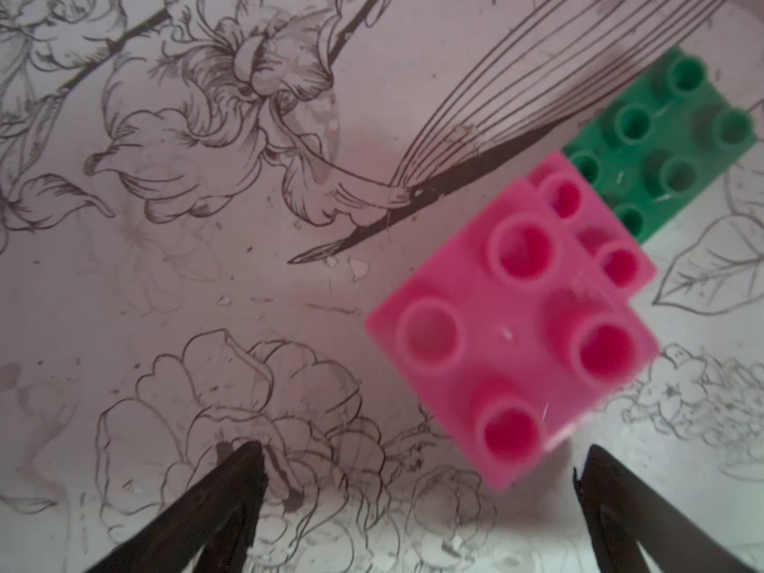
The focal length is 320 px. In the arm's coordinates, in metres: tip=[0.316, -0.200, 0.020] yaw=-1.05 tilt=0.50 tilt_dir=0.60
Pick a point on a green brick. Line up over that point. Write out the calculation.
Green brick: pixel (670, 133)
Spot straight below the gripper: (426, 445)
Gap right in the picture ≈ 0.063 m
Gap up in the picture ≈ 0.084 m
Picture right, in the arm's axes = (cos(yaw), sin(yaw)) = (cos(-1.05), sin(-1.05)) = (0.498, -0.867)
Picture up, in the arm's axes = (-sin(yaw), cos(yaw)) = (0.867, 0.498)
Move = gap right × picture right + gap up × picture up = 0.063 × (0.498, -0.867) + 0.084 × (0.867, 0.498) = (0.104, -0.013) m
Target = tip + move = (0.316, -0.200) + (0.104, -0.013) = (0.420, -0.213) m
Distance to move = √(0.104² + (-0.013)²) = 0.105 m
Lined up already (within 0.02 m)? 0.105 ≥ 0.02, so no
